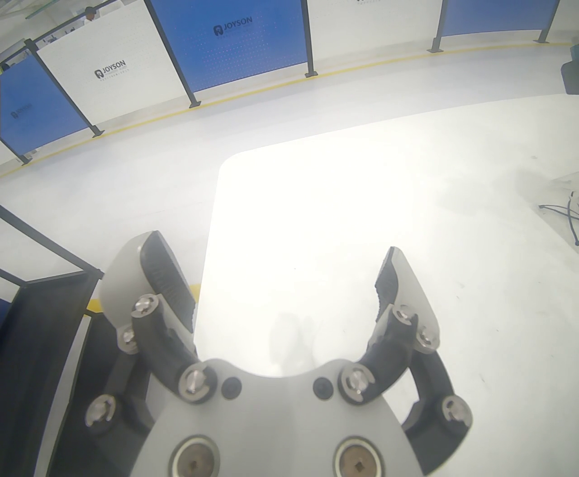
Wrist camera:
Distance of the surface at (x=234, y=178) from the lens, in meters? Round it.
0.43 meters
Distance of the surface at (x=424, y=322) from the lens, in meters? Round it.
0.08 meters
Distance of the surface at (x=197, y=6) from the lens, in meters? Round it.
2.02 meters
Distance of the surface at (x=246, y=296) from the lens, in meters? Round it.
0.27 meters
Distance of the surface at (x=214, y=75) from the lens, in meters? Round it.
2.57 meters
